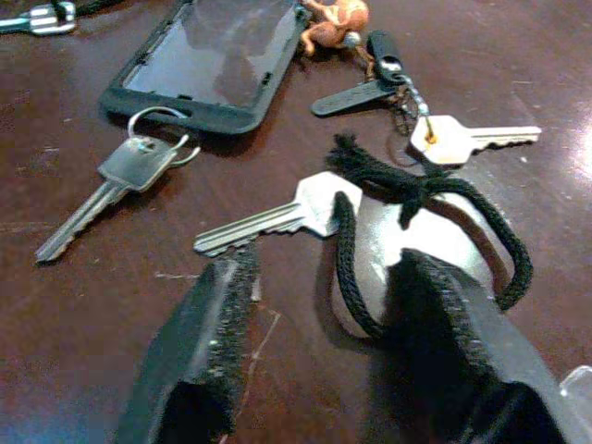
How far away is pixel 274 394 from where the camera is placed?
0.094m

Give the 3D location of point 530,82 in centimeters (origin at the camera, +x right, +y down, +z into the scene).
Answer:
(10.0, -5.7, 15.9)

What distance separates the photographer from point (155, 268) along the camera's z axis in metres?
0.113

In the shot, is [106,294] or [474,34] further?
[474,34]

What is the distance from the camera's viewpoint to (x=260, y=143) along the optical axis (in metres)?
0.140

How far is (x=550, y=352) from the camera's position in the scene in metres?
0.100

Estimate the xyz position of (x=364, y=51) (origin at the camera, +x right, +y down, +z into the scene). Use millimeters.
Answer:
(30, -73, 166)

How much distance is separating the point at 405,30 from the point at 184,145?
0.115 meters

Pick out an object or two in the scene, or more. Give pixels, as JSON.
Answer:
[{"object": "black cord", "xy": [345, 244]}, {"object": "ring", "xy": [186, 161]}]

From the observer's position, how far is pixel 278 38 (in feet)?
0.545

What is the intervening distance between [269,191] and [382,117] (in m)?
0.057

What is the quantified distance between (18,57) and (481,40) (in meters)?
0.209

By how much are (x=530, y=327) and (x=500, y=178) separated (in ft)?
0.175

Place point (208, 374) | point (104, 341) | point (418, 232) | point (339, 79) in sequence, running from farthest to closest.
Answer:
point (339, 79) > point (418, 232) > point (104, 341) > point (208, 374)

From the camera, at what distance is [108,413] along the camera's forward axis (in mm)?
92

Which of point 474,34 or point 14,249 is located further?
point 474,34

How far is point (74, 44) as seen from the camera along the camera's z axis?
0.168 m

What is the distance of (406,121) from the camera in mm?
148
